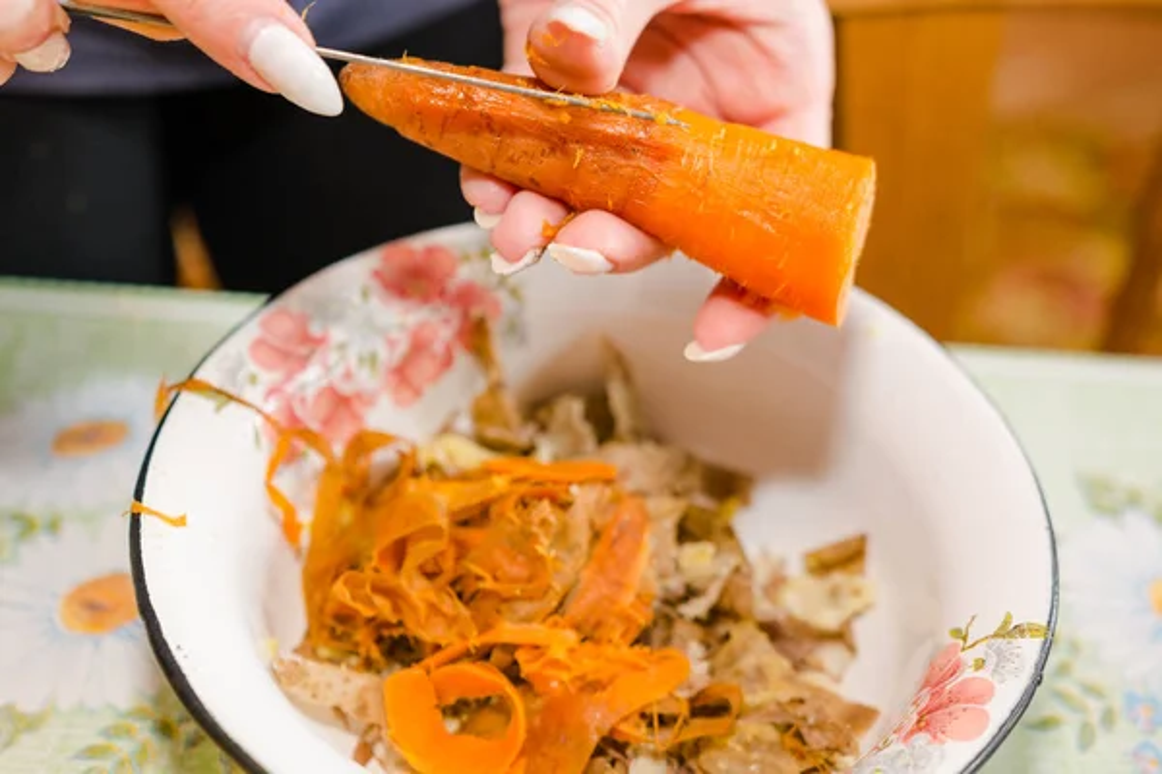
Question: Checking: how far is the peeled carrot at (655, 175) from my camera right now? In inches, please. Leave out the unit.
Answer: 18.0

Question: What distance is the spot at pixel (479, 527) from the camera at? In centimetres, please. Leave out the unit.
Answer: 47.8

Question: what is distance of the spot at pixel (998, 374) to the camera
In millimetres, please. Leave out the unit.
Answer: 585

